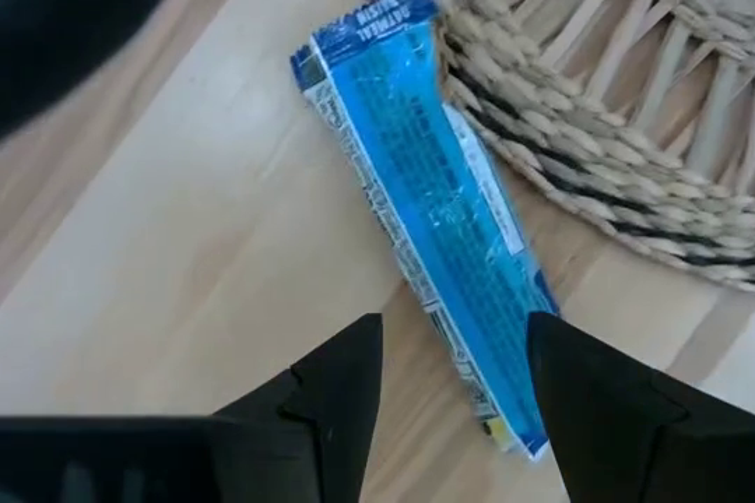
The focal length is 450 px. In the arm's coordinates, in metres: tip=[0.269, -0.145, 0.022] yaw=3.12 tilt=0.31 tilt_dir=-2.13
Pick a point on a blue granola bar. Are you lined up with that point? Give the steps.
Blue granola bar: pixel (435, 217)
Going straight down, the gripper lands at: (442, 317)
Offset right in the image ≈ -0.003 m
Offset up in the image ≈ 0.029 m
Image right, in the arm's axes = (cos(yaw), sin(yaw)) = (cos(3.12), sin(3.12)) = (-1.000, 0.022)
Image up, in the arm's axes = (-sin(yaw), cos(yaw)) = (-0.022, -1.000)
Move = offset right × image right + offset up × image up = -0.003 × (-1.000, 0.022) + 0.029 × (-0.022, -1.000) = (0.002, -0.029) m
Target = tip + move = (0.269, -0.145) + (0.002, -0.029) = (0.271, -0.174) m
Distance to move = √(0.002² + (-0.029)²) = 0.029 m
Lined up (within 0.02 m)? 0.029 ≥ 0.02, so no
